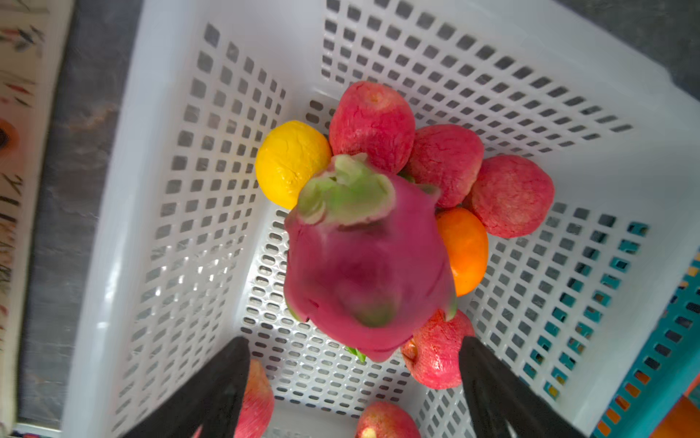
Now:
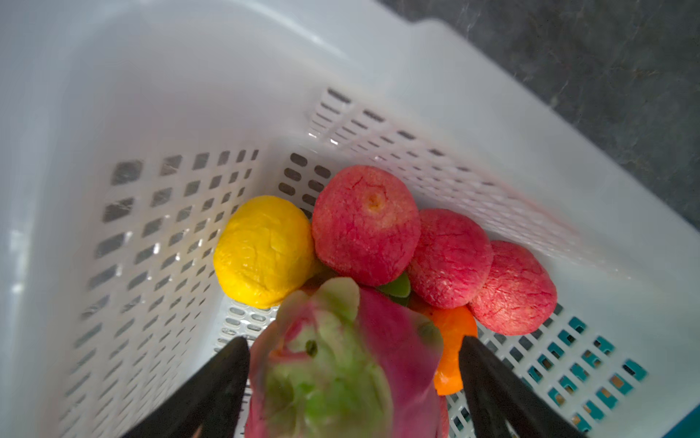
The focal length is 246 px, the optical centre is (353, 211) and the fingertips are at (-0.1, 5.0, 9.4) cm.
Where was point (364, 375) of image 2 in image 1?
[371, 178]
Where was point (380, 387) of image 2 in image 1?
[384, 183]
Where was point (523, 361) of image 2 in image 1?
[540, 266]
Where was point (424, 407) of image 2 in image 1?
[423, 214]
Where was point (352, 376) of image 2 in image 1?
[362, 179]
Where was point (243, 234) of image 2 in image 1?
[278, 141]
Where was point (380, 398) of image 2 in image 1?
[384, 188]
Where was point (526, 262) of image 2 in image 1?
[519, 160]
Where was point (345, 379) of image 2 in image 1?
[357, 177]
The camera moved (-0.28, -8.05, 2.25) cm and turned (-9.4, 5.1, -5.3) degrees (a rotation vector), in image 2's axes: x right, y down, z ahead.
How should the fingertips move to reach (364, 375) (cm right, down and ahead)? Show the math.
Same point in image 1: (371, 178)
Lens distortion: small
Corrected for the turn = (371, 178) rotated by (9.4, -5.1, 5.3) degrees = (354, 137)
Shift in y = 137 - 375 = -238 px
Pixels from centre = 137 - 211 = -74 px
Depth = (focal length * move down - pixels from centre * move ahead) / shift = (246 * (-8.05) - (-74) * 2.25) / (-238) = (-1980.3 - (-166.5)) / (-238) = -1813.8 / (-238) = 7.6 cm
Right of the camera ~ 0.3 cm
Down from the camera ~ 4.8 cm
From the fingertips = (right, down, depth) - fingertips = (0.3, 4.8, 7.6) - (-0.1, 5.0, 9.4) = (0.4, -0.2, -1.8) cm
Between the fingers? maybe
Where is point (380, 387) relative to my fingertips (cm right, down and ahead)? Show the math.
Same point in image 1: (384, 183)
Lens distortion: small
Corrected for the turn = (384, 183) rotated by (9.4, -5.1, 5.3) degrees = (367, 143)
Shift in y = 143 - 387 = -244 px
Pixels from centre = 143 - 211 = -68 px
Depth = (focal length * move down - pixels from centre * move ahead) / shift = (246 * (-8.05) - (-68) * 2.25) / (-244) = (-1980.3 - (-153)) / (-244) = -1827.3 / (-244) = 7.5 cm
Right of the camera ~ 0.8 cm
Down from the camera ~ 5.0 cm
From the fingertips = (right, down, depth) - fingertips = (0.8, 5.0, 7.5) - (-0.1, 5.0, 9.4) = (0.9, 0.0, -1.9) cm
Between the fingers? yes
